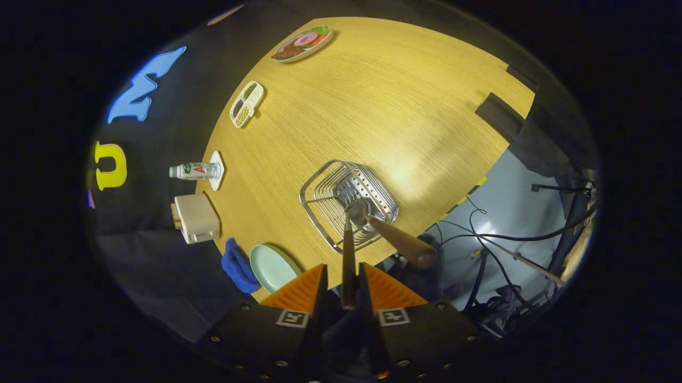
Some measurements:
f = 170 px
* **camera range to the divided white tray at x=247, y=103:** 405 mm
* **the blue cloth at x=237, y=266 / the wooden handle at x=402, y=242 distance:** 536 mm
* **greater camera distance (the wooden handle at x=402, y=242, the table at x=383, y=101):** the table
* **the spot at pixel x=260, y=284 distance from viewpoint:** 438 mm
